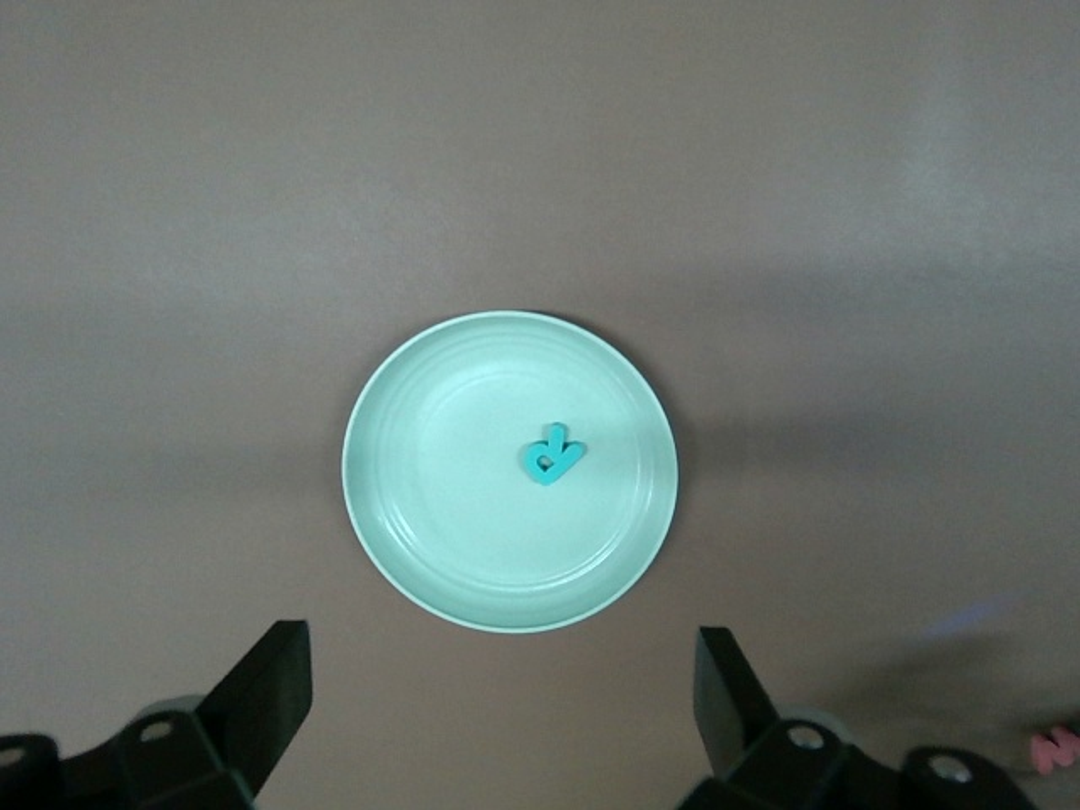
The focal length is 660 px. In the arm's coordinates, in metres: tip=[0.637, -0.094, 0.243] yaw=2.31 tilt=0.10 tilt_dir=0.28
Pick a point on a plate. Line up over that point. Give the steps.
Plate: at (512, 468)
Spot straight below the gripper: (545, 445)
Offset right in the picture ~ -0.021 m
Offset up in the picture ~ -0.016 m
Picture right, in the arm's axes = (cos(yaw), sin(yaw)) = (cos(2.31), sin(2.31)) = (-0.674, 0.739)
Picture up, in the arm's axes = (-sin(yaw), cos(yaw)) = (-0.739, -0.674)
Move = offset right * picture right + offset up * picture up = -0.021 * (-0.674, 0.739) + (-0.016) * (-0.739, -0.674) = (0.026, -0.005) m
Target = tip + move = (0.637, -0.094) + (0.026, -0.005) = (0.663, -0.099) m
Length of the move = sqrt(0.026**2 + (-0.005)**2) = 0.026 m
Lined up before moving (within 0.02 m)? 0.026 >= 0.02, so no
